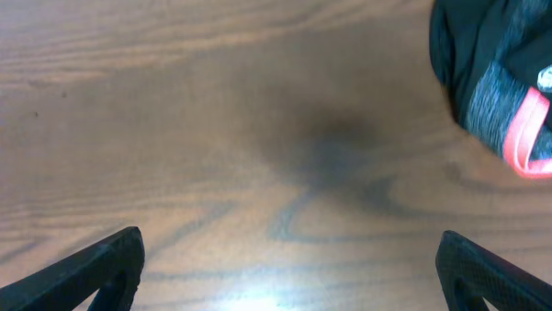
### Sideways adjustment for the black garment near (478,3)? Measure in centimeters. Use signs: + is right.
19.3

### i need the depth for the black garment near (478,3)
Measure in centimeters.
30.6

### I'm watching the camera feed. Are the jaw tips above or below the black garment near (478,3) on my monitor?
below

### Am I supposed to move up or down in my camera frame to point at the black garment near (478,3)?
up

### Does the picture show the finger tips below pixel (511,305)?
no

